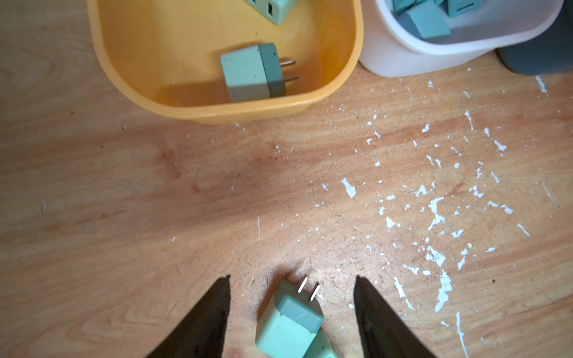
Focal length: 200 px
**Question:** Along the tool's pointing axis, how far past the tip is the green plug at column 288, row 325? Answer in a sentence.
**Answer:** To be level with the green plug at column 288, row 325, the gripper must still advance 2.8cm.

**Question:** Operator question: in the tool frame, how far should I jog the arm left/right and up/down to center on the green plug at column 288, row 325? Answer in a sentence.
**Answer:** To line the gripper up with the green plug at column 288, row 325 in its own frame, it should move 0.1cm left and 8.4cm down.

